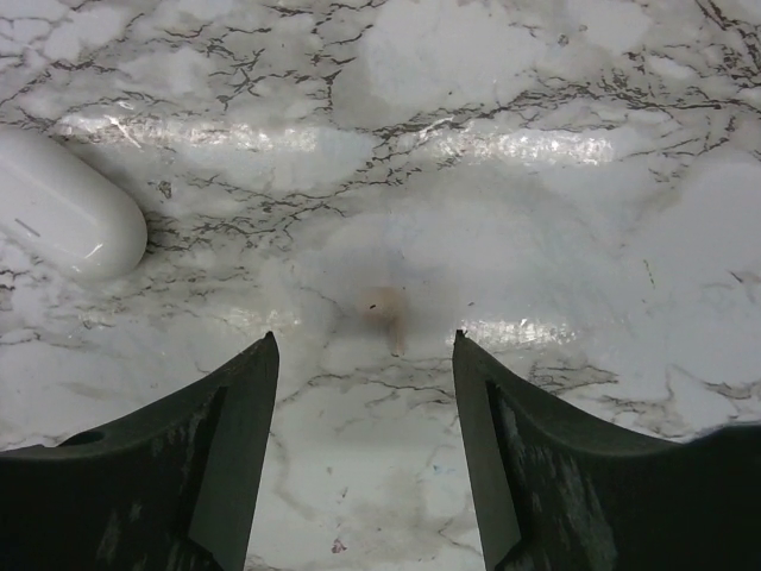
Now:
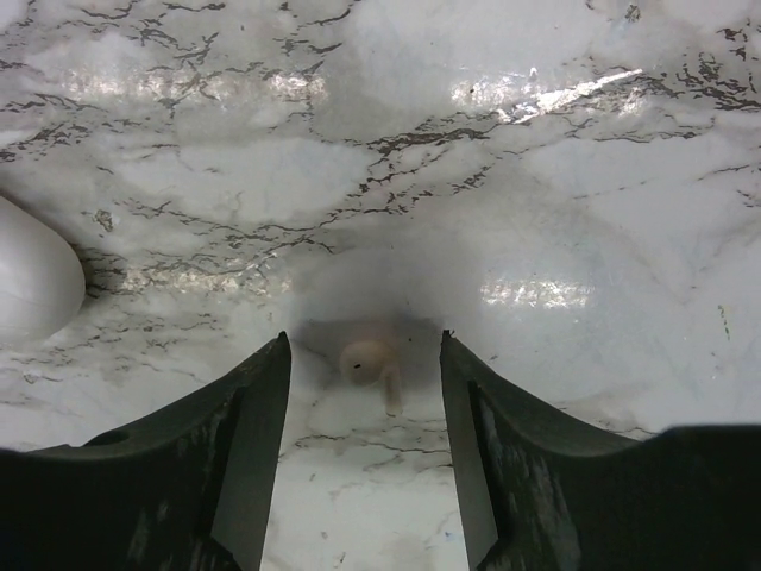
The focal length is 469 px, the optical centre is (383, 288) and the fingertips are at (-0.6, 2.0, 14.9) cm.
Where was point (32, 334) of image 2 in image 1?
[96, 285]
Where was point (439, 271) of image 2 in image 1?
[427, 231]
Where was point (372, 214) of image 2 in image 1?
[376, 186]
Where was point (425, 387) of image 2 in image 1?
[417, 330]
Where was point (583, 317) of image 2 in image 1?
[540, 269]
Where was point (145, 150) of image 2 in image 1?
[202, 134]
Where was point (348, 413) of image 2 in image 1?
[354, 354]
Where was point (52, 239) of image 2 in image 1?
[126, 203]
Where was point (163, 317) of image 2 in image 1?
[205, 269]
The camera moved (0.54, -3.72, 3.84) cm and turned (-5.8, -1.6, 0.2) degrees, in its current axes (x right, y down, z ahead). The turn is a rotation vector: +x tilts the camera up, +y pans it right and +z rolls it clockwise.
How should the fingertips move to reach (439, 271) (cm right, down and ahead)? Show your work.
In image 1: (427, 231)
Lens distortion: small
Corrected for the turn = (427, 231) rotated by (5.8, 1.6, -0.2) degrees = (441, 182)
Disparity in y = 182 - 271 = -89 px
Pixels from centre = 182 - 288 = -106 px
Depth = (focal length * move down - pixels from centre * move ahead) / disparity = (469 * (-3.72) - (-106) * 3.84) / (-89) = (-1744.68 - (-407.04)) / (-89) = -1337.64 / (-89) = 15.0 cm
Right of the camera = (x - centre x) * depth / focal length = (439 - 383) * 15.0 / 469 = 1.8 cm
Down from the camera = (y - centre y) * depth / focal length = (271 - 288) * 15.0 / 469 = -0.5 cm
Offset = (right, down, depth) - fingertips = (1.8, -0.5, 15.0) - (-0.6, 2.0, 14.9) = (2.4, -2.5, 0.1) cm
Would closing now pinch that exact spot? no
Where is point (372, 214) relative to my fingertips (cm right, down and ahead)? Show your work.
In image 1: (376, 186)
Lens distortion: small
Corrected for the turn = (376, 186) rotated by (5.8, 1.6, -0.2) degrees = (389, 135)
Disparity in y = 135 - 214 = -79 px
Pixels from centre = 135 - 288 = -153 px
Depth = (focal length * move down - pixels from centre * move ahead) / disparity = (469 * (-3.72) - (-153) * 3.84) / (-79) = (-1744.68 - (-587.52)) / (-79) = -1157.16 / (-79) = 14.6 cm
Right of the camera = (x - centre x) * depth / focal length = (372 - 383) * 14.6 / 469 = -0.3 cm
Down from the camera = (y - centre y) * depth / focal length = (214 - 288) * 14.6 / 469 = -2.3 cm
Offset = (right, down, depth) - fingertips = (-0.3, -2.3, 14.6) - (-0.6, 2.0, 14.9) = (0.3, -4.3, -0.3) cm
Would closing now pinch that exact spot? no
